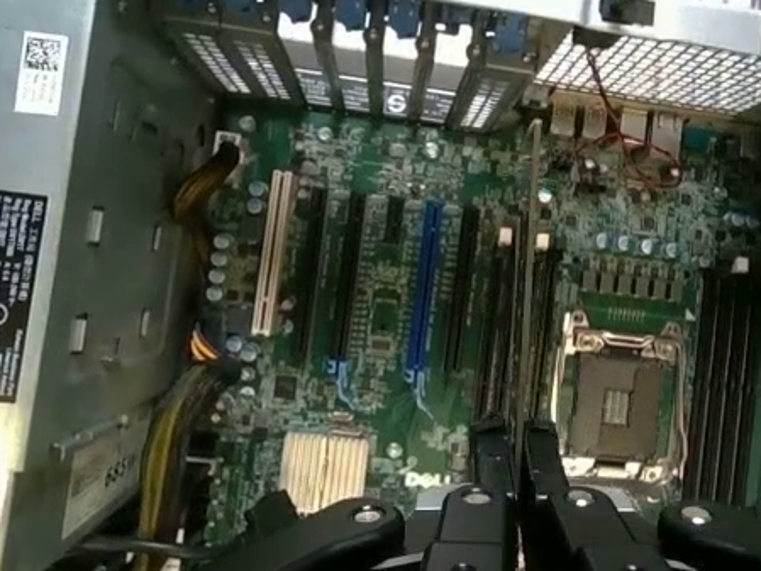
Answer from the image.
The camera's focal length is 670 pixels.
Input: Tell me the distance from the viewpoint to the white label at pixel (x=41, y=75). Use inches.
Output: 8.1
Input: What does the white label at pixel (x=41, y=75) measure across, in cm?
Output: 1.3
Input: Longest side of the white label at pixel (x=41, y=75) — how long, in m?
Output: 0.026
